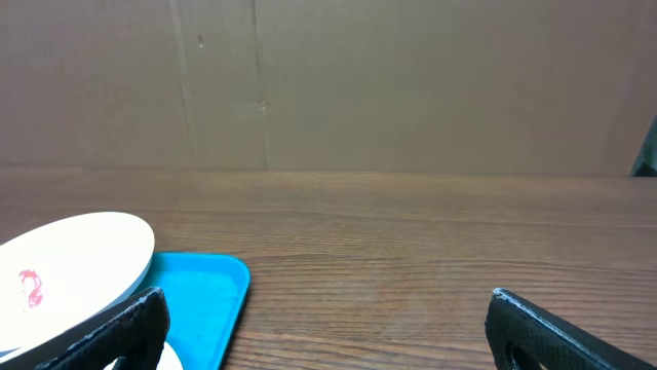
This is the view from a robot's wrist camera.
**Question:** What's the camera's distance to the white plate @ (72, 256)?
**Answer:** Approx. 389 mm

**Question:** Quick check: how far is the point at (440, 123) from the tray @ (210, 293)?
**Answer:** Approx. 454 mm

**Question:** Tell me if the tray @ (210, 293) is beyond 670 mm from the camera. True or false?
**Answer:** False

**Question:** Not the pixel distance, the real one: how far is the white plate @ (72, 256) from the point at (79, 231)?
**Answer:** Approx. 33 mm

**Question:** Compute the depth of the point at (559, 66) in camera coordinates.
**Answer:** Approx. 520 mm

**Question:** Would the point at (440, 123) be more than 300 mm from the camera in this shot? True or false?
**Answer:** True

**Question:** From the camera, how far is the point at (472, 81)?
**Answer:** Approx. 547 mm

